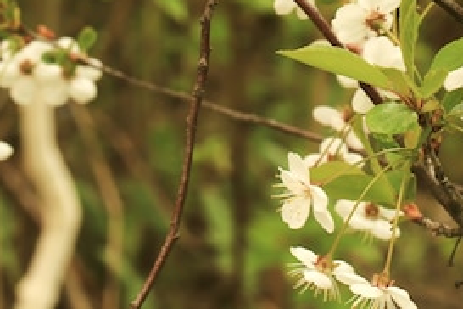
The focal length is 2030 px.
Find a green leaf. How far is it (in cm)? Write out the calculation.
Pixel: (340, 63)
Opposite edges: (278, 51), (389, 78)
Size in the image = sqrt((389 - 278)^2 + (78 - 51)^2) = 114 px
Physical size ≈ 3.3 cm
Depth = focal length * physical size / size in the image = 2030 * 3.3 / 114 = 58.8 cm
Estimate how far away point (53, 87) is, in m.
0.791
